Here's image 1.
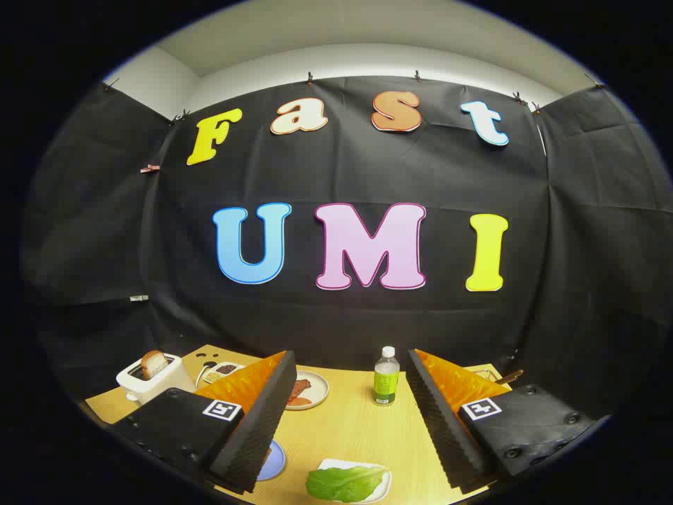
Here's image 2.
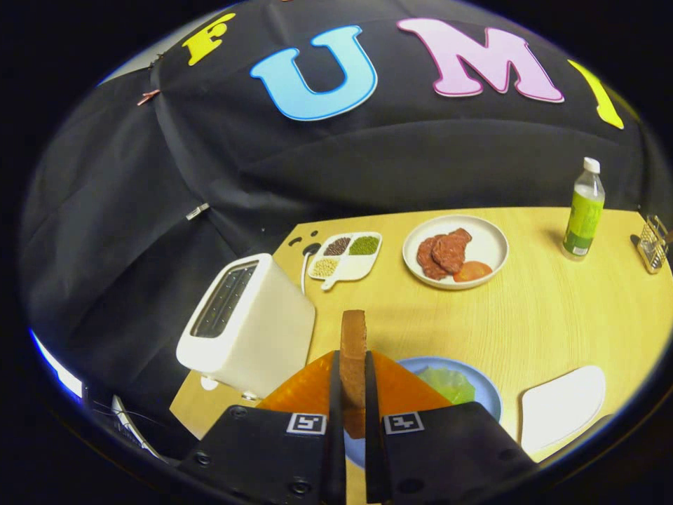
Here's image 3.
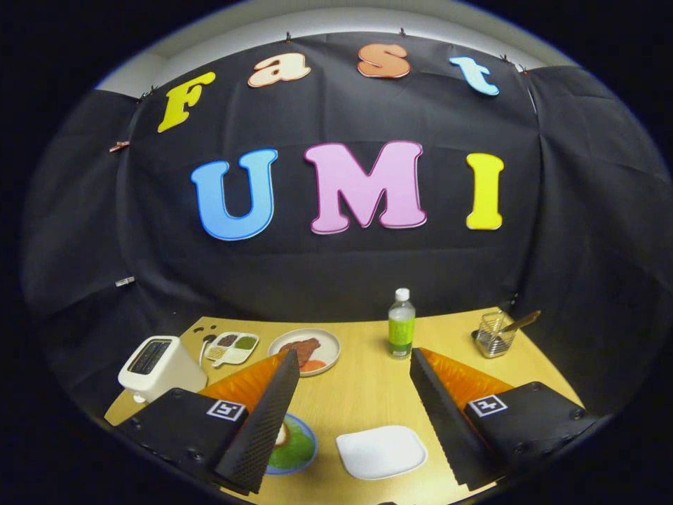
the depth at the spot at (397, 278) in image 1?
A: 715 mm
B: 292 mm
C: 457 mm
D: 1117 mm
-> A: 715 mm
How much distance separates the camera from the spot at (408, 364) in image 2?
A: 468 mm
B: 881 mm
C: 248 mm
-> C: 248 mm
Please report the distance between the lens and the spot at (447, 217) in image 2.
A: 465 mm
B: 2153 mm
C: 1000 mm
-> A: 465 mm
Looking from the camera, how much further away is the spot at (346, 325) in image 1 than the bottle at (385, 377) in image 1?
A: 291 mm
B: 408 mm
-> A: 291 mm
